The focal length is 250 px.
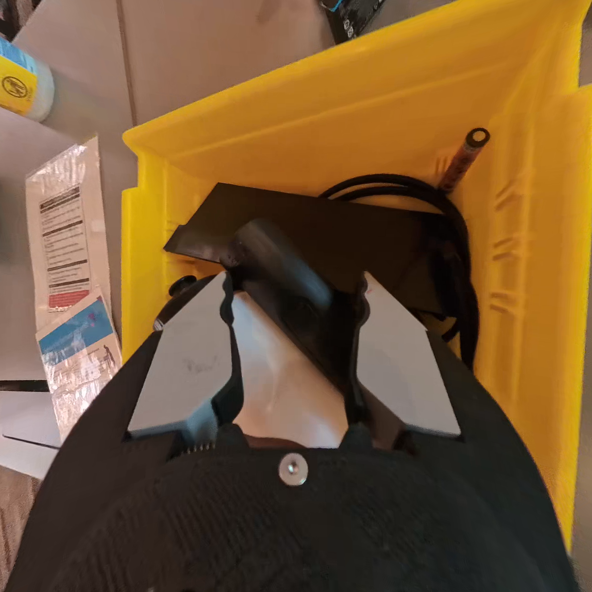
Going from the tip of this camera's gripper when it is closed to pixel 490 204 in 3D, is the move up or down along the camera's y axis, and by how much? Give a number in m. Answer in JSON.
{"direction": "up", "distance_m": 0.028}

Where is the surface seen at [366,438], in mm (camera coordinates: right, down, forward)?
(16, 33, 58)

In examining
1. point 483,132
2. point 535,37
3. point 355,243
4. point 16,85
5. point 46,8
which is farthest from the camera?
point 46,8

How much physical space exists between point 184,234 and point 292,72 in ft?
0.374

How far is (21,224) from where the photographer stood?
17.16 inches

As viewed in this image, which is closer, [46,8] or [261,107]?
[261,107]

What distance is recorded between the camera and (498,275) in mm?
109

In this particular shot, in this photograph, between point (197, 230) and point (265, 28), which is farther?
point (265, 28)

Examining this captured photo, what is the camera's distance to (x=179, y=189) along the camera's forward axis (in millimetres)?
181

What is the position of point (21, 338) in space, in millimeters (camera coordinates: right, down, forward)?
(-501, 77, 453)

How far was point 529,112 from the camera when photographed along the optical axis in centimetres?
9.3

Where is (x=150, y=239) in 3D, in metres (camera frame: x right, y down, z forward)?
(-0.098, -0.038, 0.168)

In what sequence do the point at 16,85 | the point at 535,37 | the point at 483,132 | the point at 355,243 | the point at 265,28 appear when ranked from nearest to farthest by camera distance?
the point at 535,37 → the point at 483,132 → the point at 355,243 → the point at 265,28 → the point at 16,85

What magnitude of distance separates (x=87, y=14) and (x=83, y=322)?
16.51 inches

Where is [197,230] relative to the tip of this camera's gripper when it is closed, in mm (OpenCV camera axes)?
(-68, -30, 19)

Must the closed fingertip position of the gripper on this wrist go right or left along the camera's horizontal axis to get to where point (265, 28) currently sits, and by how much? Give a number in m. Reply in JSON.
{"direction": "left", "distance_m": 0.027}

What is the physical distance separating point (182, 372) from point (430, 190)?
161mm

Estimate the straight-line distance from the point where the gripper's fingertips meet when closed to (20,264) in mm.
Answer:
573

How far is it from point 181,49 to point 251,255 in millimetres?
302

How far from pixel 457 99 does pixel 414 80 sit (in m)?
0.023

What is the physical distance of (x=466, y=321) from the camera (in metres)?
0.121

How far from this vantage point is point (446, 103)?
0.112 m

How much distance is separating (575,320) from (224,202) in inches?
7.37

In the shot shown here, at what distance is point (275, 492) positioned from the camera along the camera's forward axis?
0.153ft

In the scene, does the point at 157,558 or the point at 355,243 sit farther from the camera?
the point at 355,243

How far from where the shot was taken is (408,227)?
15.1 centimetres

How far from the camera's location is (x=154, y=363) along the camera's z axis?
77mm
